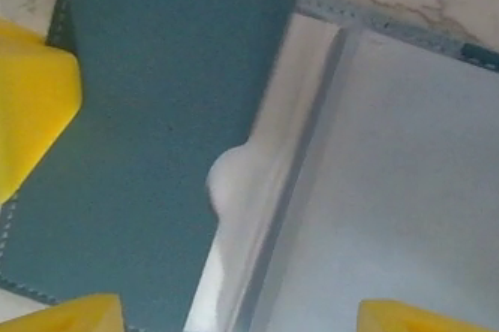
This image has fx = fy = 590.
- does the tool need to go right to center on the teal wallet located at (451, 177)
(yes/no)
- yes
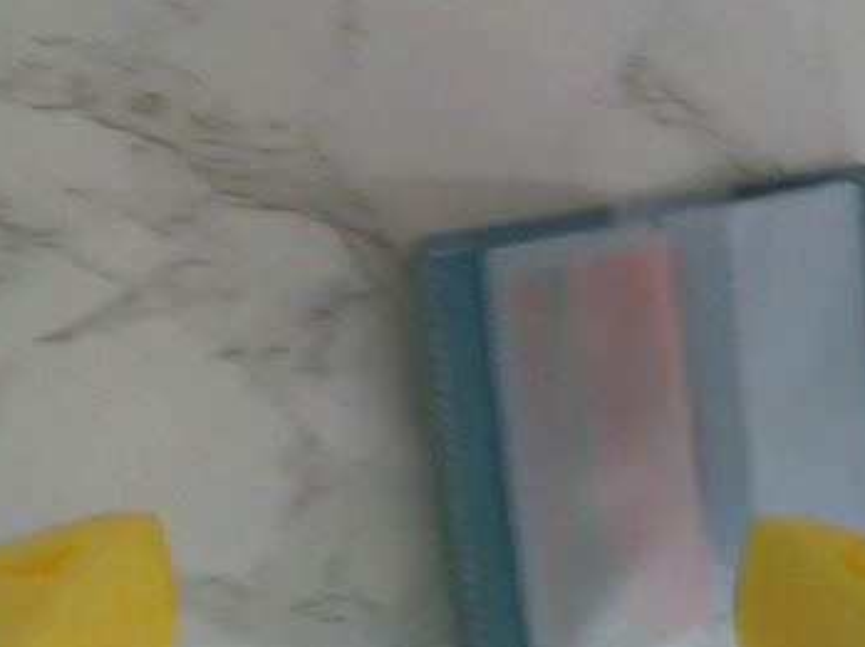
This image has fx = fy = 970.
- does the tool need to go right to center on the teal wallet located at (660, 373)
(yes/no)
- yes
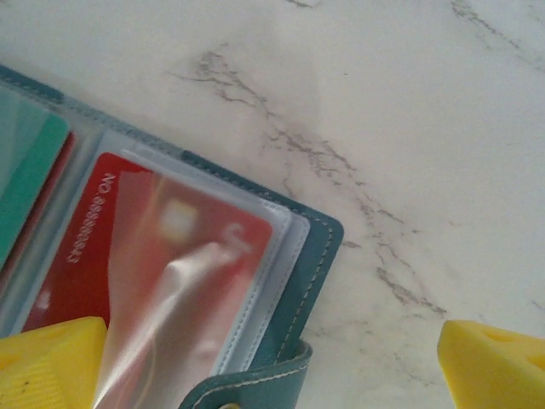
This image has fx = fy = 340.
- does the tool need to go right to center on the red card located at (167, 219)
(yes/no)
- no
